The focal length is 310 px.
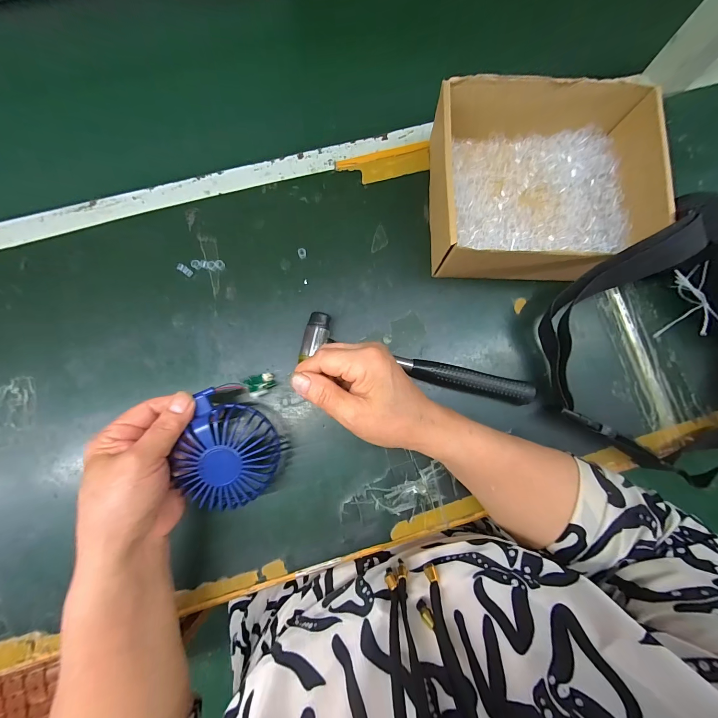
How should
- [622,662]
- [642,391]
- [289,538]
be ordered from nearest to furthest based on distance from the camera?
1. [622,662]
2. [289,538]
3. [642,391]

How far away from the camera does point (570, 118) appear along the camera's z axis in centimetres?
32.6

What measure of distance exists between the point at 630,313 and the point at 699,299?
2.11 inches

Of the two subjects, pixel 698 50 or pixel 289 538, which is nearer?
pixel 289 538

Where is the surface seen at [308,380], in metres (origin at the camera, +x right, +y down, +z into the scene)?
(-0.040, 0.017, 0.243)

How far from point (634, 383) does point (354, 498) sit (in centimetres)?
31.8

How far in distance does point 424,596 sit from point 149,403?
26.3 centimetres

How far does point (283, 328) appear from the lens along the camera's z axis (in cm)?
32.2

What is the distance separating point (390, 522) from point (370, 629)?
0.289 feet

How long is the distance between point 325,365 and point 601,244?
313 mm

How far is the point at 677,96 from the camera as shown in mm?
382

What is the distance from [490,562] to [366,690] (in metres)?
0.118

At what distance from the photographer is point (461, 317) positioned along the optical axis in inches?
13.08

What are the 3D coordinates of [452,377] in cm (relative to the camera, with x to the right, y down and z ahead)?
(9.2, 1.9, 30.4)

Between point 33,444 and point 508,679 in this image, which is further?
point 33,444

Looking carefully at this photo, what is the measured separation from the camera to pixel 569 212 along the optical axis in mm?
336

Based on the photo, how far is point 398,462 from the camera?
30.7 cm

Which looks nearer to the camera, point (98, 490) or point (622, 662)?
point (622, 662)

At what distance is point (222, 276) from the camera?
32.7 cm

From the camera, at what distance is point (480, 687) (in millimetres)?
185

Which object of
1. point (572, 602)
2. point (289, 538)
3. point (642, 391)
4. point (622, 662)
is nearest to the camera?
point (622, 662)

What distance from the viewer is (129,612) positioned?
21.4 cm

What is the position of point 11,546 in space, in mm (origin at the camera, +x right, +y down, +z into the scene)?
(-326, 176, 287)
